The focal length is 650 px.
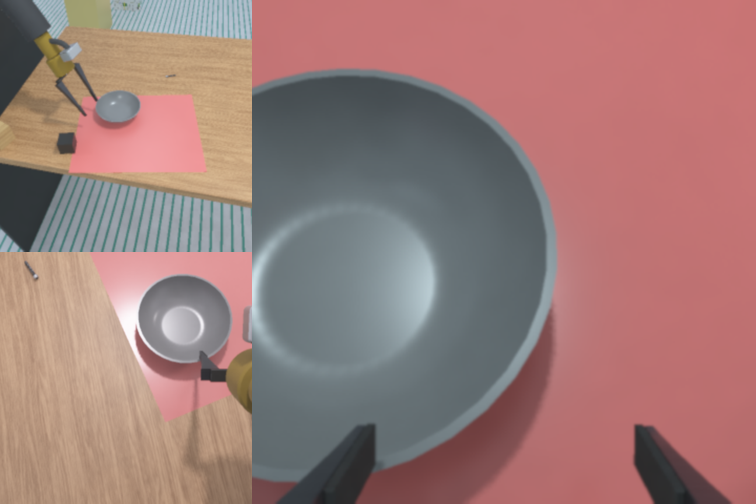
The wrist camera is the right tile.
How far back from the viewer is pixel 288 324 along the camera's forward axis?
215 millimetres

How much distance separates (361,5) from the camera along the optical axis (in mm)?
281

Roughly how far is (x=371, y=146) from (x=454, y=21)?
79 mm

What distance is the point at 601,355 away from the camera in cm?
21.7

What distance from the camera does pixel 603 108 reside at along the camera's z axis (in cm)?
26.1

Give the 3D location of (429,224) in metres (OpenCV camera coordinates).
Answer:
(-0.027, -0.010, 0.232)

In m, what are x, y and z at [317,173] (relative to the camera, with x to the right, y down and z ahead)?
(-0.067, -0.028, 0.234)

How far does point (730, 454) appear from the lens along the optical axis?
0.204 meters

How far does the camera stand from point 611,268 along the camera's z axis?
0.231 m

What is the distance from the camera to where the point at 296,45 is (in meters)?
0.271

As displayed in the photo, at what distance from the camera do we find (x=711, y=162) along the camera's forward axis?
0.251 meters

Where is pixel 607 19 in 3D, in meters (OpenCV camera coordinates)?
(0.044, -0.100, 0.281)

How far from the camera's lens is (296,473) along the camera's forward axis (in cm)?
16.6
